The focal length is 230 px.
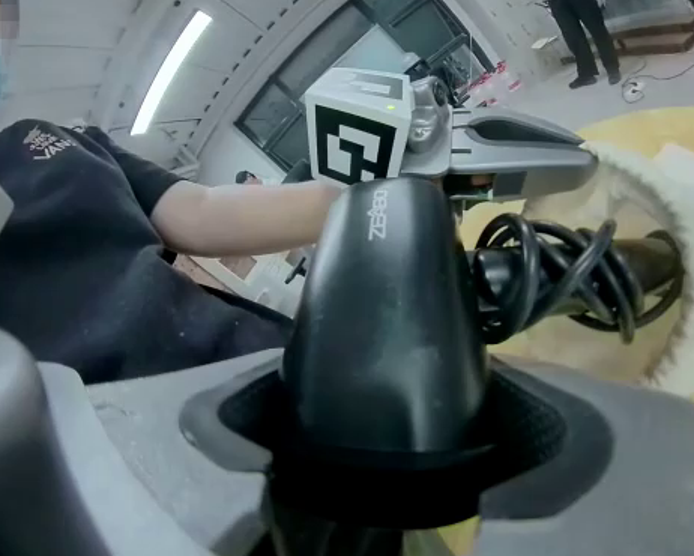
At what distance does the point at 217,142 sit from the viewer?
3.165 meters

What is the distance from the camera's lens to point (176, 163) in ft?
9.686

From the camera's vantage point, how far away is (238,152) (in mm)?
3282

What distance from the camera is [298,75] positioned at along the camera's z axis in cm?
266.6

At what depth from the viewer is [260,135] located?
3.272m

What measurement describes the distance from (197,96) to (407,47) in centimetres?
306.9

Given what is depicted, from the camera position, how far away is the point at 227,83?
2451mm

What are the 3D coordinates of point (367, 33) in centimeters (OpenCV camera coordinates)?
(15.5, -346.3, 216.3)

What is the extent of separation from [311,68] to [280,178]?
1.812 m

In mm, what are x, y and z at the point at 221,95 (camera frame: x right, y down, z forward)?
(-1972, -2581, 2572)

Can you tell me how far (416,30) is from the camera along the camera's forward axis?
2.029 m

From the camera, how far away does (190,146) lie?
305.7 centimetres

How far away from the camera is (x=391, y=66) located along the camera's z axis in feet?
7.964

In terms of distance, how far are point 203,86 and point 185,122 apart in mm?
593

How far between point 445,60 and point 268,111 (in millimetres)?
2889

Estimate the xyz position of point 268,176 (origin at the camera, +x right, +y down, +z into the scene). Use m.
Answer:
(-1.358, -1.648, 3.527)

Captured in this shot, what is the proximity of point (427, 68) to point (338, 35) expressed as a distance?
198.0cm

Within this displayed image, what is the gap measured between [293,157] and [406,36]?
8.521 ft
